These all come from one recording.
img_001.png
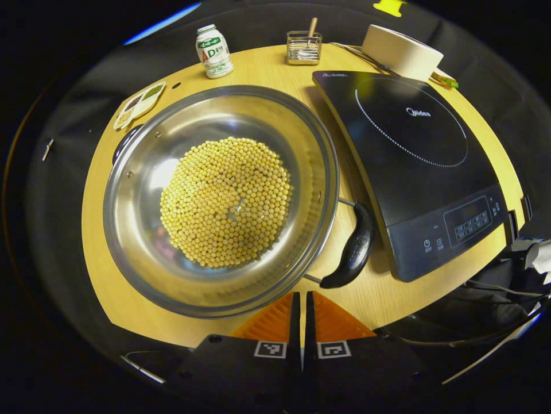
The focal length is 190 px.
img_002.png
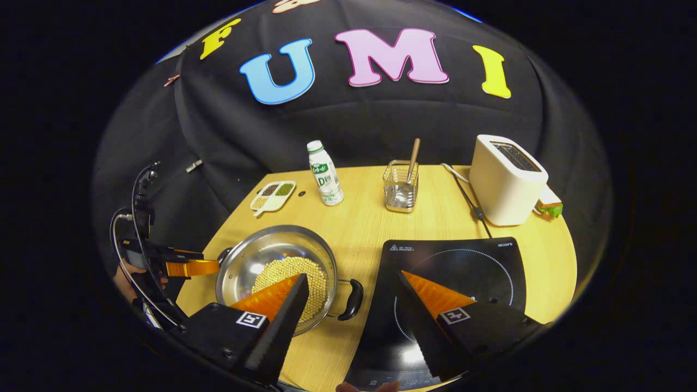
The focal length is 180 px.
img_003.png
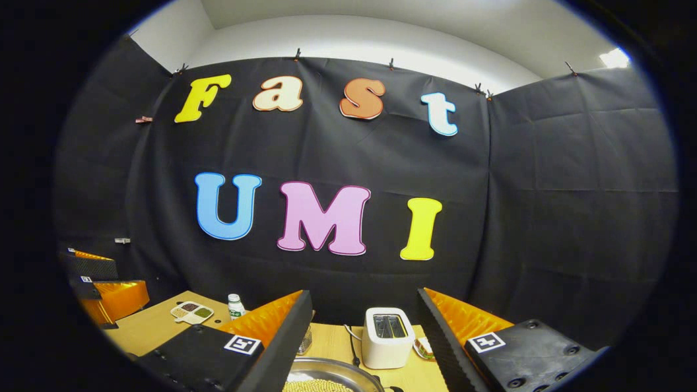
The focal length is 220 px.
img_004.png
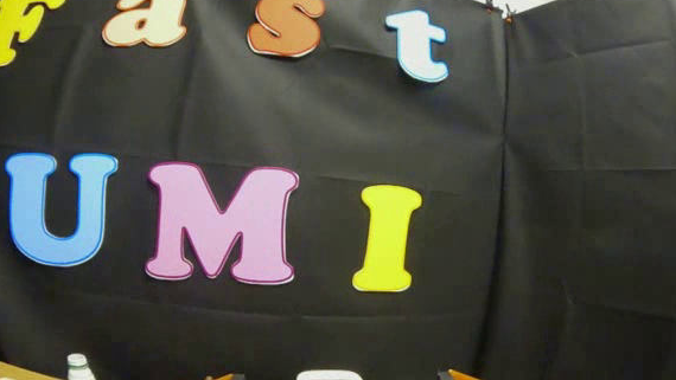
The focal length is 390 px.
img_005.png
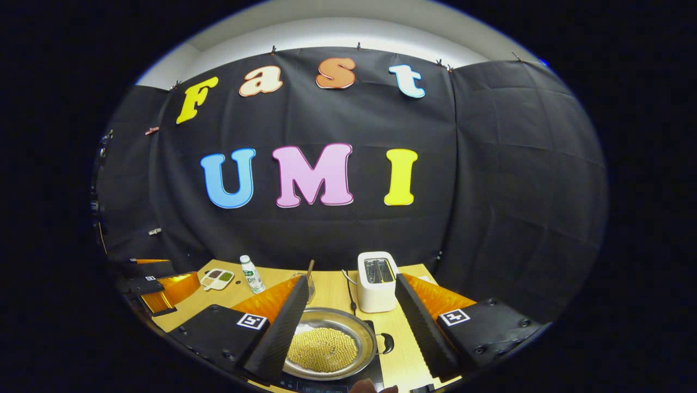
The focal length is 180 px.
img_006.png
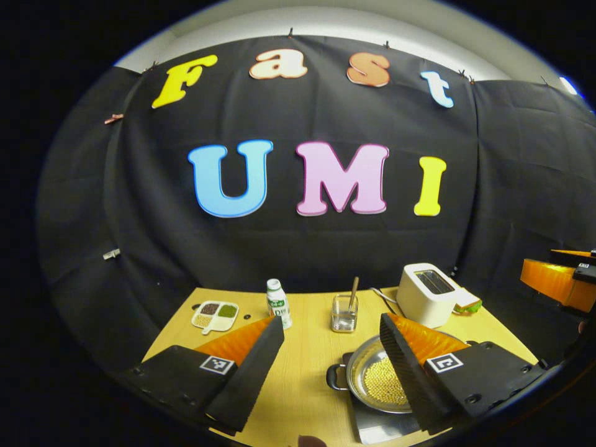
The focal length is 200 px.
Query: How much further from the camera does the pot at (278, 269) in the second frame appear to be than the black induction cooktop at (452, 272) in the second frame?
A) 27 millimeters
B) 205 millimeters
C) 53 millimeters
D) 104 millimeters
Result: D)
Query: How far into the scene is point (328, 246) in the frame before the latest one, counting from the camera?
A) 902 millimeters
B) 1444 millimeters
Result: A)
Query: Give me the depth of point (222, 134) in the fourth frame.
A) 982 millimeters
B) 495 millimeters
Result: A)
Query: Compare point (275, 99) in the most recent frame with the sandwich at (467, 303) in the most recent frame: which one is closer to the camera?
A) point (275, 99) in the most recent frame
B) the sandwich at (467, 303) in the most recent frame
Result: B)
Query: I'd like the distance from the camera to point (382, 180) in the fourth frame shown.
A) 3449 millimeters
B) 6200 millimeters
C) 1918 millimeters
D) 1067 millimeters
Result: D)
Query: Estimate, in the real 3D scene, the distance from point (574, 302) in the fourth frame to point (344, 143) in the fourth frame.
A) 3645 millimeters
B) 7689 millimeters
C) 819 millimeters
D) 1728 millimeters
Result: C)
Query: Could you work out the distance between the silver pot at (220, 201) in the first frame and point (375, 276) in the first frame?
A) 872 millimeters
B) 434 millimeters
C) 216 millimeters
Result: C)
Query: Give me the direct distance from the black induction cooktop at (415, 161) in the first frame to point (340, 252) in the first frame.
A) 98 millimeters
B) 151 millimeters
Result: B)
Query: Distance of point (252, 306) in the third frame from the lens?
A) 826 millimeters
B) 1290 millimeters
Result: A)
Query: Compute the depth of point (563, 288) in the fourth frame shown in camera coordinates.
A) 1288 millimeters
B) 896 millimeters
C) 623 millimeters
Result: B)
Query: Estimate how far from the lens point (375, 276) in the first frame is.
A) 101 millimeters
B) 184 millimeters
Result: B)
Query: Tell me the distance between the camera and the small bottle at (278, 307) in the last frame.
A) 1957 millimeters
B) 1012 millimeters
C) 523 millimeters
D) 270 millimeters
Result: C)
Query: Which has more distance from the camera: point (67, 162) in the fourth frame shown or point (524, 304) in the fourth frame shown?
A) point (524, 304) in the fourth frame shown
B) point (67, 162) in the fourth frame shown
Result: A)
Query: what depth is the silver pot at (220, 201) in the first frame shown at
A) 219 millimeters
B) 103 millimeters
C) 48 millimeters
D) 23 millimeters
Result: A)
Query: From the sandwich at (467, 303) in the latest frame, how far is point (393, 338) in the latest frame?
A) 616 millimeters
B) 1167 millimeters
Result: A)
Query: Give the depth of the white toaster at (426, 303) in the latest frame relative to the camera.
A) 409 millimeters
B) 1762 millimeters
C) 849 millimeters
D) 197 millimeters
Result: A)
